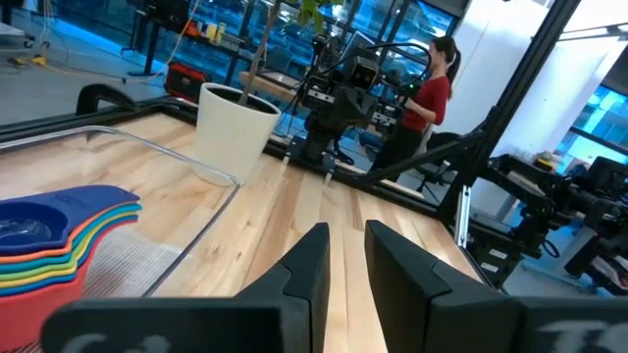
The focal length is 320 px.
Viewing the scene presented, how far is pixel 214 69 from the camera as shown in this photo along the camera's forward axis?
13.330ft

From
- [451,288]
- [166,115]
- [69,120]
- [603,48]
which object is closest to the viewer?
[451,288]

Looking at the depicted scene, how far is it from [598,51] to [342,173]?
14.307 feet

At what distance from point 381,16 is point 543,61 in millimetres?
3723

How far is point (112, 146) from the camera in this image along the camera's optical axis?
1.633 ft

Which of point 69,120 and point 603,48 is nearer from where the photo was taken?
point 69,120

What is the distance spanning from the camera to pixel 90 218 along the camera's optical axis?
0.228 metres

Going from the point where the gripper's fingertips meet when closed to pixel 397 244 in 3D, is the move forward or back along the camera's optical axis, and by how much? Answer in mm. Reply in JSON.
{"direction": "back", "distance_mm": 25}

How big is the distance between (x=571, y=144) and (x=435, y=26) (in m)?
2.224

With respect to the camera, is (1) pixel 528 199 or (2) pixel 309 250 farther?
(1) pixel 528 199

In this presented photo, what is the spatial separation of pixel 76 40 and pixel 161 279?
214.56 inches

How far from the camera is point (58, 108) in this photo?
8.222 feet

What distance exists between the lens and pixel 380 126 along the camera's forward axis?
0.612 meters

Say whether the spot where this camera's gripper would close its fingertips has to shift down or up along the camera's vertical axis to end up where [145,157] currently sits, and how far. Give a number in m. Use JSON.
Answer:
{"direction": "up", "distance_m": 0.055}

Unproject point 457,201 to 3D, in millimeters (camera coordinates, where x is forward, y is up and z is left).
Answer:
(784, -54, -349)

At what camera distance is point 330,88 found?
1.936 feet

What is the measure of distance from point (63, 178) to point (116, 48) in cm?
494.9

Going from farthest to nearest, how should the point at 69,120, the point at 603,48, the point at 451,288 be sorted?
the point at 603,48 > the point at 69,120 > the point at 451,288

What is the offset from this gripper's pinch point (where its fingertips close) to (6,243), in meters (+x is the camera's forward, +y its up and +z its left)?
(0.081, -0.020, 0.198)

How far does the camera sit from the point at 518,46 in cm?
384.7

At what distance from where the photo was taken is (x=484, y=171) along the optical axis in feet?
2.703

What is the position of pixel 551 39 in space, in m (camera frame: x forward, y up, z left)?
(0.653, 0.291, -0.488)

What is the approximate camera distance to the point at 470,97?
404.6 cm

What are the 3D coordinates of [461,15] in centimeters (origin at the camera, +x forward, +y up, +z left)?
(395.2, 206.6, -181.6)

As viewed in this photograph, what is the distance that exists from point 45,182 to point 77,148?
10.8 centimetres

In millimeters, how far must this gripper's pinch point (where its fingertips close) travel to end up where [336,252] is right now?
372

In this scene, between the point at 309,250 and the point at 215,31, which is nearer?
the point at 309,250
